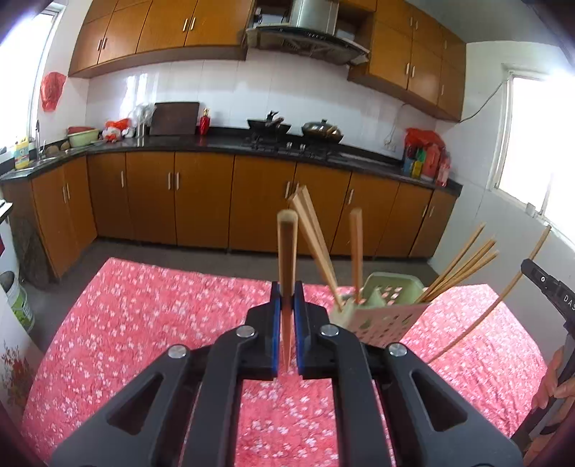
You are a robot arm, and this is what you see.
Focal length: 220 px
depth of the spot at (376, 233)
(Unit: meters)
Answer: 1.66 metres
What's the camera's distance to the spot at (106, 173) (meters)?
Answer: 1.12 metres
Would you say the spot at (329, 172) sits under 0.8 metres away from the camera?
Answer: No
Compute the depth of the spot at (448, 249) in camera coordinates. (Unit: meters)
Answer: 1.70 metres
